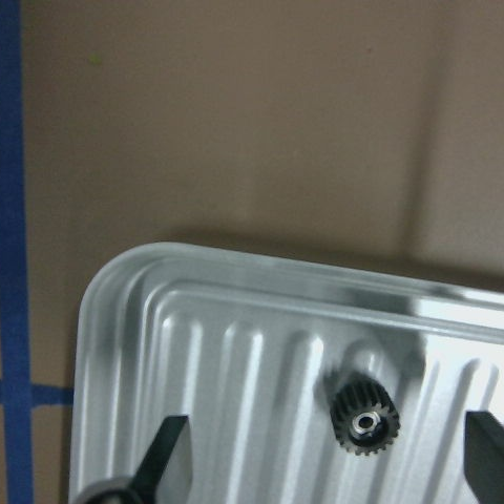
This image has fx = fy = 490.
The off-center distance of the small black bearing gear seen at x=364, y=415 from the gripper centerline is 12 millimetres to the right.
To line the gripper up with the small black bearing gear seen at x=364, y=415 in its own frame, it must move 6 millimetres up.
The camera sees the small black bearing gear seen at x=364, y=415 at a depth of 156 millimetres.
